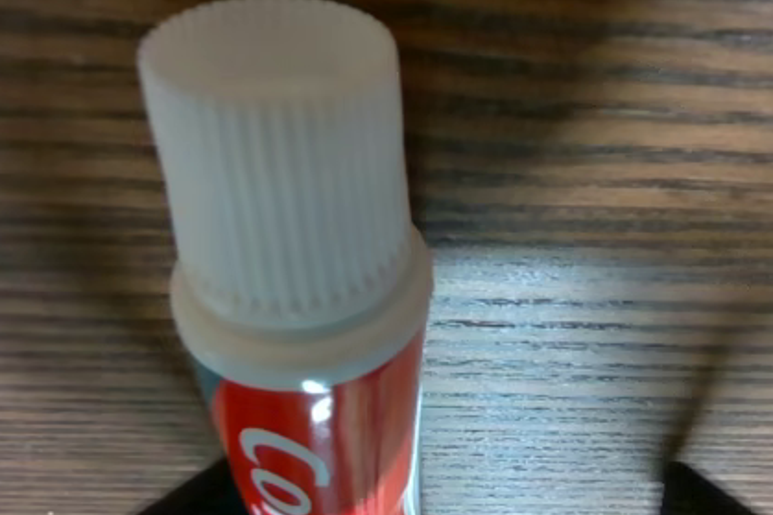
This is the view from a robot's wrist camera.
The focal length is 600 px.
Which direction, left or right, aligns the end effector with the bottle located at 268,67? My answer: left.
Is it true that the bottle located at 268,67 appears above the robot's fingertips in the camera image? Yes.
